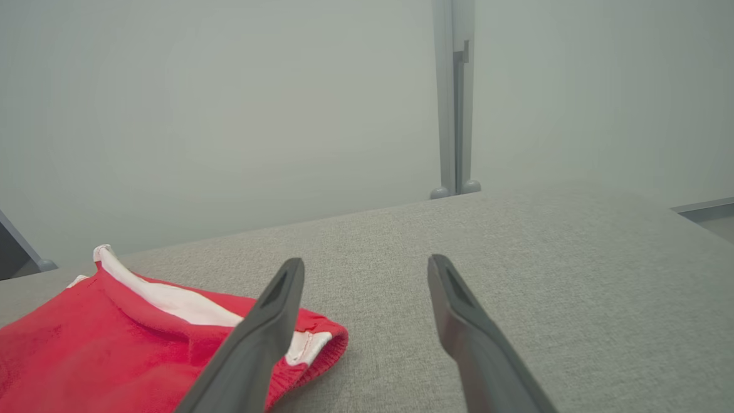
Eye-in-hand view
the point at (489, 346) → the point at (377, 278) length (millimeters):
196
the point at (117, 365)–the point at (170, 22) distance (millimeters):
504
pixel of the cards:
Not in this picture.
